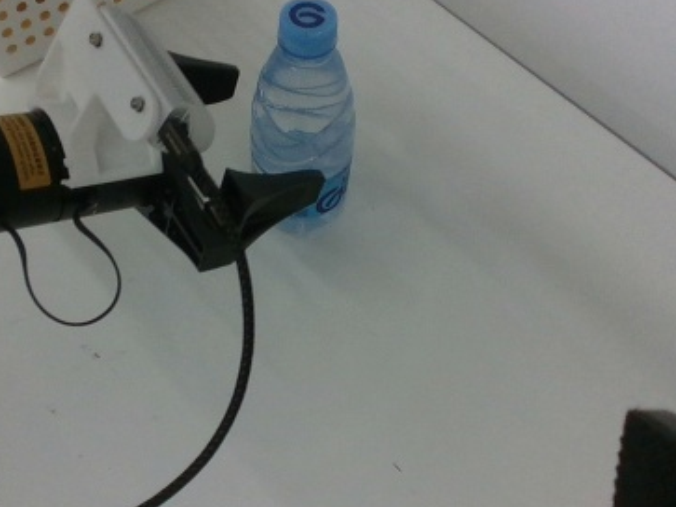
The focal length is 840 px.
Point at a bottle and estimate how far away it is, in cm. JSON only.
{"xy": [304, 116], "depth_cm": 48.6}
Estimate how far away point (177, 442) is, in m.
0.491
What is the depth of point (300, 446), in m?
0.491
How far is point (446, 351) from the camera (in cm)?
52.8
